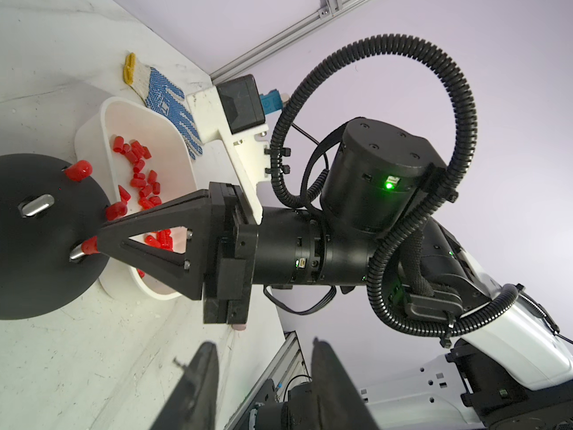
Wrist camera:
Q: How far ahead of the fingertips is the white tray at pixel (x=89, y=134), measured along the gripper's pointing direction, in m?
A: In the pointing direction, the distance still to close between the jaws and the white tray at pixel (x=89, y=134) is 0.280 meters.
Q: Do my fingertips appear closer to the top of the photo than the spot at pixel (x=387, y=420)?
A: Yes.
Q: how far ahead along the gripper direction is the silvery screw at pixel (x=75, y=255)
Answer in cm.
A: To be level with the silvery screw at pixel (x=75, y=255), the gripper must still advance 10.6 centimeters.
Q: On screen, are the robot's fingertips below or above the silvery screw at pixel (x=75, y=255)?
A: The robot's fingertips appear below the silvery screw at pixel (x=75, y=255) in the photo.
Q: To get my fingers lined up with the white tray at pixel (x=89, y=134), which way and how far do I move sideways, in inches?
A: Measured sideways from the fingers, the position of the white tray at pixel (x=89, y=134) is 8.4 inches left.
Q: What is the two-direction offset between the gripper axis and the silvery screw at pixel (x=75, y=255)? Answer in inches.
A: Aligning the claw with the silvery screw at pixel (x=75, y=255) in gripper coordinates takes 5.4 inches left and 1.8 inches down.
